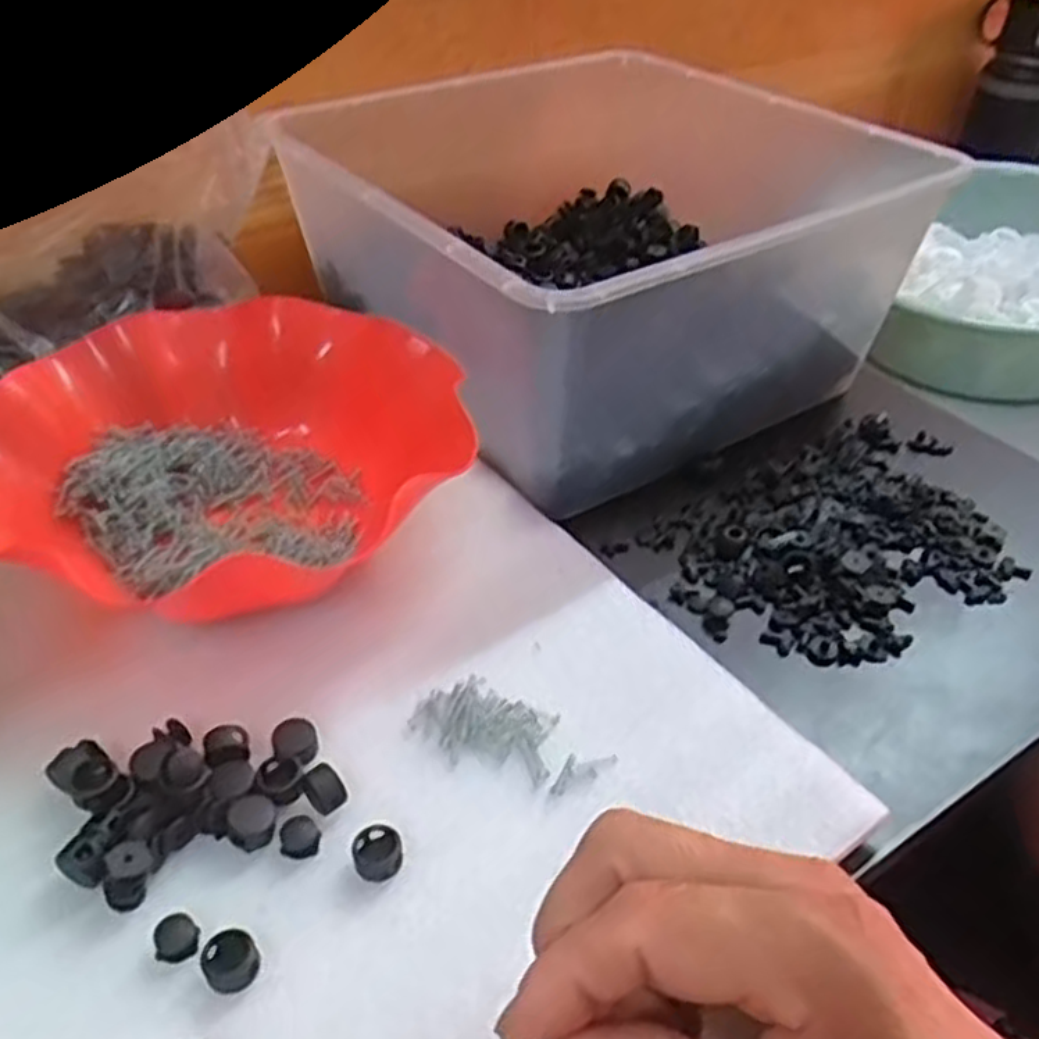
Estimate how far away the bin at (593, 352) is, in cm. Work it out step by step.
Edges: (323, 287), (971, 165)
True size ≈ 39.3 cm
Size in pixels = √((971 - 323)² + (287 - 165)²) = 659 px
Focal length ≈ 950 px
Distance = focal length × true size / size in pixels = 950 × 39.3 / 659 = 56.7 cm
